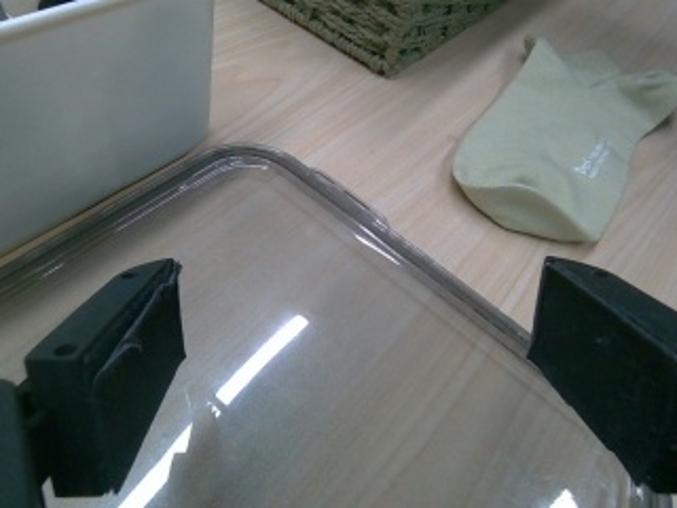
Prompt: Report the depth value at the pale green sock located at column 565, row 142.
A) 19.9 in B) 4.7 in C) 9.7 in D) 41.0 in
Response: C

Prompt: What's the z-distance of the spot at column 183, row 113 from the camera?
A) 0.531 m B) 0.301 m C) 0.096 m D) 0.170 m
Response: D

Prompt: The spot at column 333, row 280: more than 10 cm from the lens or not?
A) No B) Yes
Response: B

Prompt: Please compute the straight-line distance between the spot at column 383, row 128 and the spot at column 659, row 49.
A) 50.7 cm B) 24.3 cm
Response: B

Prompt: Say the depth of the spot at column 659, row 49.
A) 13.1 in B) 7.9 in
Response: A

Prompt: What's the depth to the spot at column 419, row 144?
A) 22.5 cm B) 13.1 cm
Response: A

